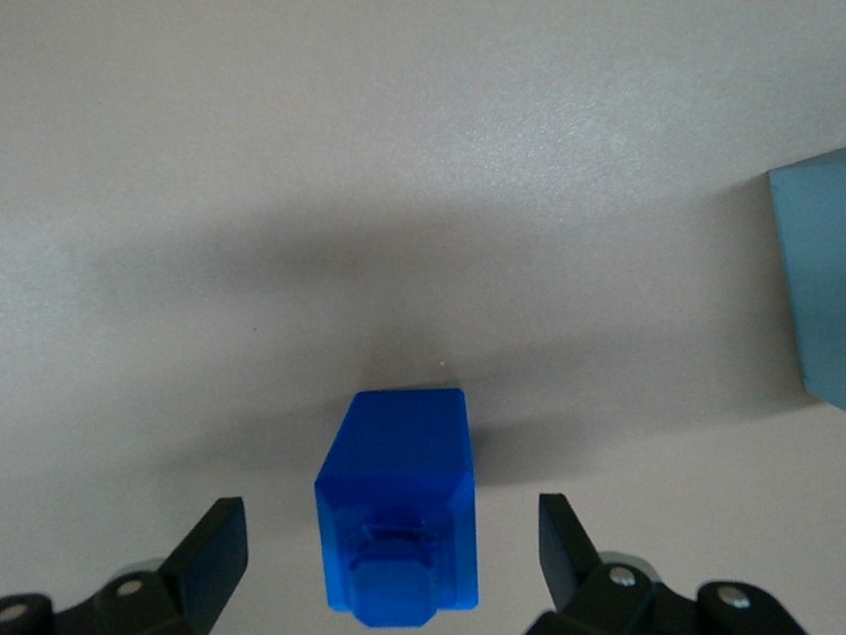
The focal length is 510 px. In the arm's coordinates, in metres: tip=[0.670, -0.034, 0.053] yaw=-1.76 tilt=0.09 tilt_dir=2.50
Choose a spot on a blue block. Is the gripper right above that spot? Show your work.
Blue block: pixel (397, 509)
Where the gripper would land: (396, 493)
Error right in the image ≈ 0.002 m
Error up in the image ≈ 0.004 m
Image right, in the arm's axes = (cos(yaw), sin(yaw)) = (cos(-1.76), sin(-1.76)) = (-0.188, -0.982)
Image up, in the arm's axes = (-sin(yaw), cos(yaw)) = (0.982, -0.188)
Move = error right × image right + error up × image up = 0.002 × (-0.188, -0.982) + 0.004 × (0.982, -0.188) = (0.004, -0.003) m
Target = tip + move = (0.670, -0.034) + (0.004, -0.003) = (0.674, -0.037) m
Length of the move = √(0.004² + (-0.003)²) = 0.005 m
Lined up (within 0.02 m)? 0.005 < 0.02, so yes
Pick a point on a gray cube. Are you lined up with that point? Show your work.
Gray cube: pixel (814, 278)
Where the gripper would land: (396, 493)
Error right in the image ≈ 0.143 m
Error up in the image ≈ 0.059 m
Image right, in the arm's axes = (cos(yaw), sin(yaw)) = (cos(-1.76), sin(-1.76)) = (-0.188, -0.982)
Image up, in the arm's axes = (-sin(yaw), cos(yaw)) = (0.982, -0.188)
Move = error right × image right + error up × image up = 0.143 × (-0.188, -0.982) + 0.059 × (0.982, -0.188) = (0.031, -0.152) m
Target = tip + move = (0.670, -0.034) + (0.031, -0.152) = (0.701, -0.186) m
Length of the move = √(0.031² + (-0.152)²) = 0.155 m
Lined up (within 0.02 m)? 0.155 ≥ 0.02, so no
